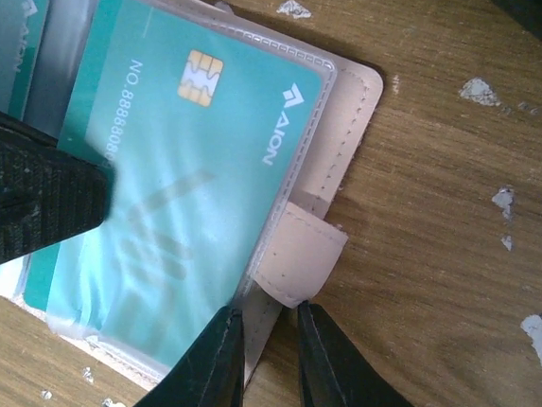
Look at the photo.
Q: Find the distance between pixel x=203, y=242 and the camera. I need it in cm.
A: 9.1
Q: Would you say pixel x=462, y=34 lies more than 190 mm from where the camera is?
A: No.
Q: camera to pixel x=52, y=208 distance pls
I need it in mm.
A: 84
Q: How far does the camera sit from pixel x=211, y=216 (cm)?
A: 9.0
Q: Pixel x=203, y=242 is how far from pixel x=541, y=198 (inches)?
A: 3.1
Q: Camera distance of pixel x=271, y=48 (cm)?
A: 8.2
